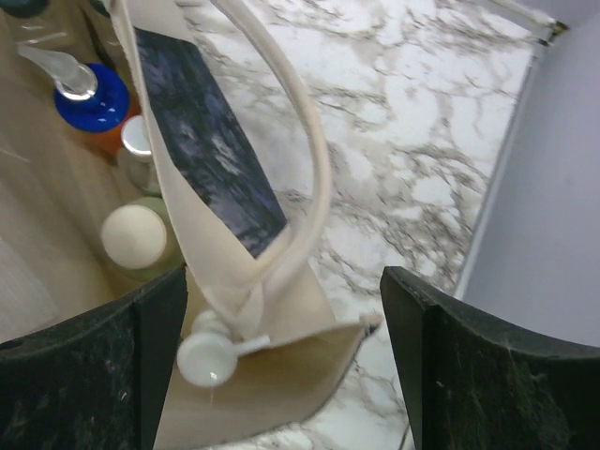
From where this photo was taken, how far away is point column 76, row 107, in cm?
27.6
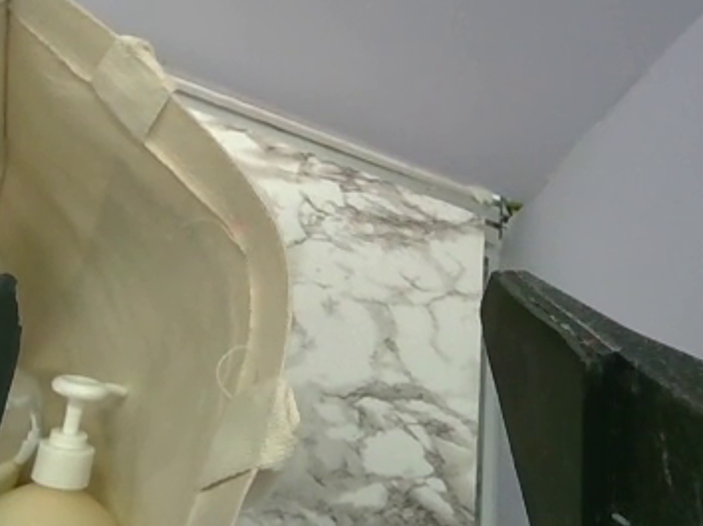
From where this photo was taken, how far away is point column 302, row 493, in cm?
58.6
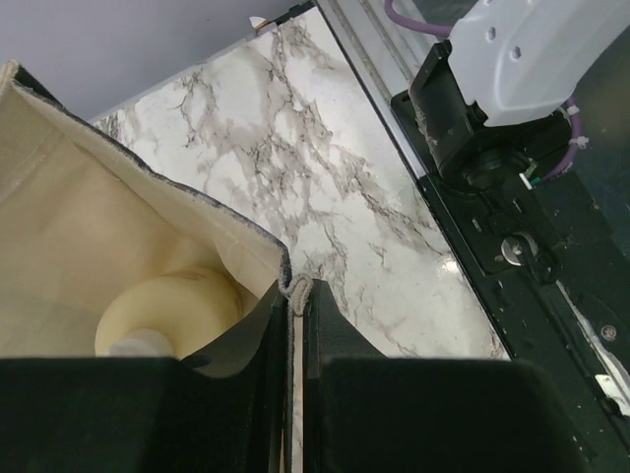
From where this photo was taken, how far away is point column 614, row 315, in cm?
31.8
